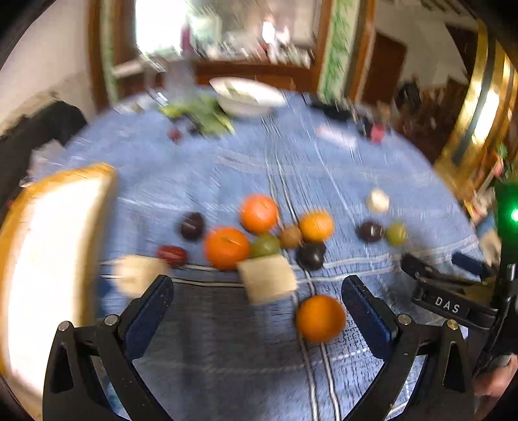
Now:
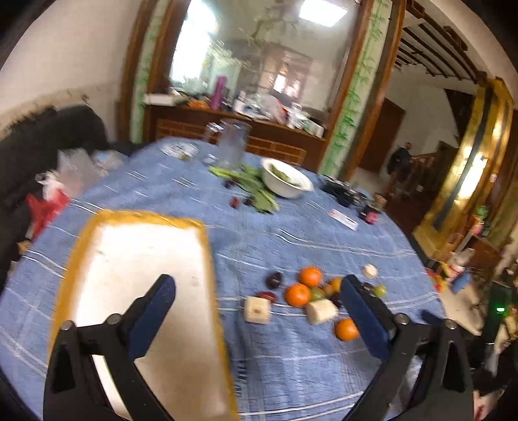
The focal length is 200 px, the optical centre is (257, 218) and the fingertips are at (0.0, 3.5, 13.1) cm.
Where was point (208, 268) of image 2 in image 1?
[95, 222]
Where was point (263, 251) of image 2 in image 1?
[191, 185]
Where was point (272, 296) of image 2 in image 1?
[178, 253]
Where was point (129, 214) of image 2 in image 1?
[48, 181]
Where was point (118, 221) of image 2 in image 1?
[43, 191]
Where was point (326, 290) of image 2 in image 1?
[287, 237]
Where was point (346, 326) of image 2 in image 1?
[322, 313]
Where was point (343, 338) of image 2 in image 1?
[315, 336]
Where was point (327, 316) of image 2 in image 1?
[277, 290]
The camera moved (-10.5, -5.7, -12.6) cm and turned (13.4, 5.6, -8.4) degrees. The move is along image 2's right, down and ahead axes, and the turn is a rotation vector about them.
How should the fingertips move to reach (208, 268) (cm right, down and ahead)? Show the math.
Match in image 1: (95, 222)
Lens distortion: too large to triangulate
Depth by eye ≈ 26.1 cm
Right of the camera ≈ -6.8 cm
Down from the camera ≈ 7.0 cm
Offset = (right, down, depth) − fingertips = (-6.8, 7.0, 26.1) − (0.0, 3.5, 13.1) = (-6.8, 3.5, 13.0) cm
Would closing now pinch that exact spot? no
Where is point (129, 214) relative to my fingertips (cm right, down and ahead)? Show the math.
Match in image 1: (48, 181)
Lens distortion: too large to triangulate
Depth by eye ≈ 27.1 cm
Right of the camera ≈ -20.6 cm
Down from the camera ≈ -0.6 cm
Offset = (right, down, depth) − fingertips = (-20.6, -0.6, 27.1) − (0.0, 3.5, 13.1) = (-20.6, -4.1, 14.0) cm
Would closing now pinch that exact spot? no
